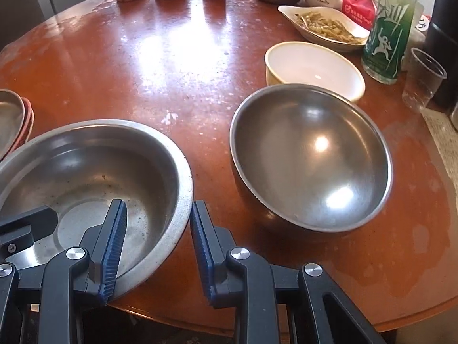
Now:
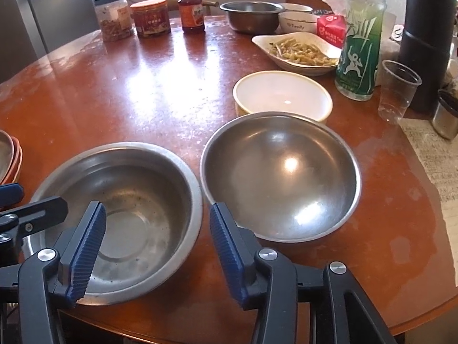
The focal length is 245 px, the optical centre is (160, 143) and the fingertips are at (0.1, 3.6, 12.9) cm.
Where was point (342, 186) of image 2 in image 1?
[372, 172]
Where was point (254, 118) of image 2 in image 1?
[287, 89]
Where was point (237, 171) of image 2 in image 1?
[266, 144]
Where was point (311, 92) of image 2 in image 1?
[342, 69]
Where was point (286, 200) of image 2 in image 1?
[315, 181]
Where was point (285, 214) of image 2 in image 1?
[314, 196]
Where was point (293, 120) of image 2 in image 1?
[326, 96]
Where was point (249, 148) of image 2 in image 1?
[279, 121]
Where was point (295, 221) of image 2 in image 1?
[325, 204]
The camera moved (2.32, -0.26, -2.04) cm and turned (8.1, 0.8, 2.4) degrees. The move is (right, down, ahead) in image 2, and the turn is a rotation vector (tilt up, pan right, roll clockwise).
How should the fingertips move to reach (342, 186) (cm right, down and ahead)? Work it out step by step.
In image 1: (372, 172)
Lens distortion: too large to triangulate
Estimated depth ≈ 13.6 cm
Right of the camera ≈ 12.9 cm
Down from the camera ≈ 3.0 cm
From the fingertips = (right, down, depth) - fingertips = (12.9, 3.0, 13.6) - (0.1, 3.6, 12.9) = (12.8, -0.6, 0.7) cm
Between the fingers? no
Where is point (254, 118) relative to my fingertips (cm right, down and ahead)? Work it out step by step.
In image 1: (287, 89)
Lens distortion: too large to triangulate
Estimated depth ≈ 19.0 cm
Right of the camera ≈ 7.8 cm
Down from the camera ≈ -2.0 cm
From the fingertips = (right, down, depth) - fingertips = (7.8, -2.0, 19.0) - (0.1, 3.6, 12.9) = (7.7, -5.6, 6.1) cm
Between the fingers? no
